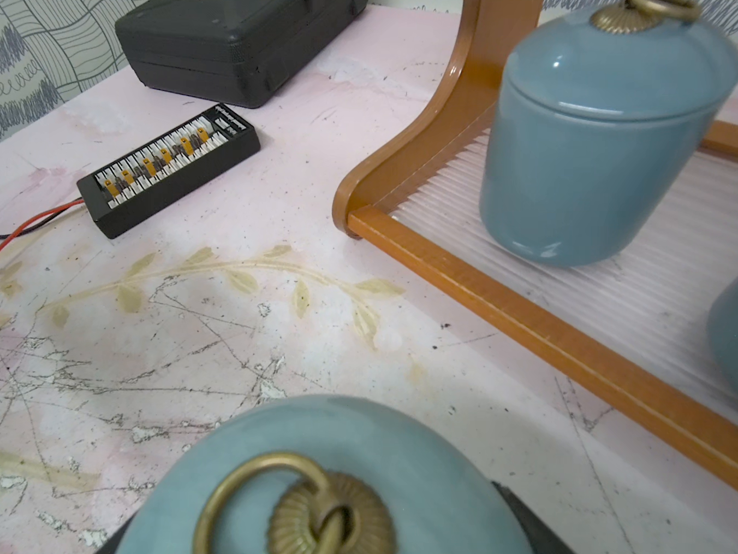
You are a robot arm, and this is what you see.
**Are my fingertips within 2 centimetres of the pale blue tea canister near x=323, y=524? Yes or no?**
No

